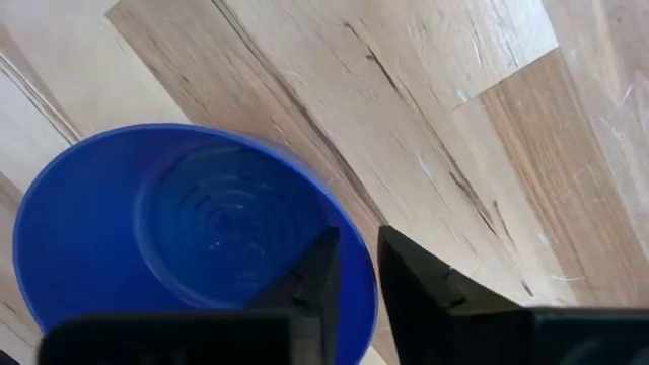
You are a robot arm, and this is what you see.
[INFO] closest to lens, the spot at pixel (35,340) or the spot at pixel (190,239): The spot at pixel (190,239).
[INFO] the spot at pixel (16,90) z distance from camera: 13.3cm.
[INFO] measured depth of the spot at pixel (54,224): 11.1cm.
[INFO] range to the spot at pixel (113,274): 13.0cm.
